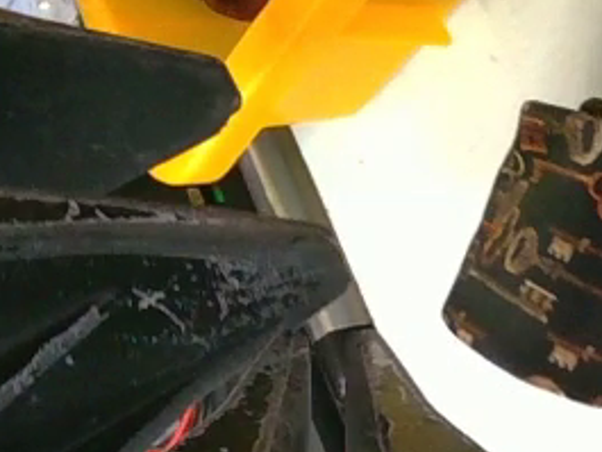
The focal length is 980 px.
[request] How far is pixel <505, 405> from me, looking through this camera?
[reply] Close to 0.241m.
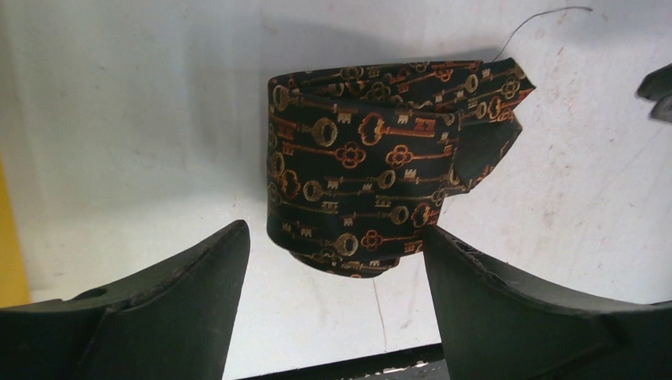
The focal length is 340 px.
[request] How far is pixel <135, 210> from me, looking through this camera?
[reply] Close to 0.160m.
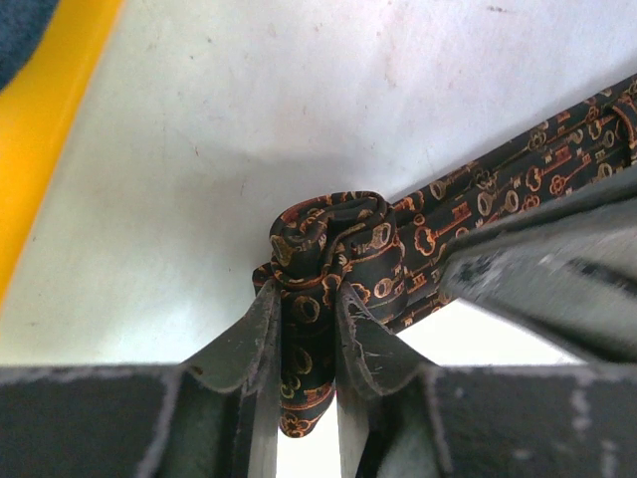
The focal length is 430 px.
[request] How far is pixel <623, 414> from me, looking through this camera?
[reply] Close to 0.032m.
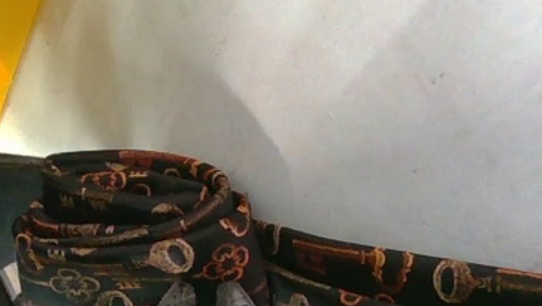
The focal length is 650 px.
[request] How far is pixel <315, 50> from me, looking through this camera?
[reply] Close to 0.138m.
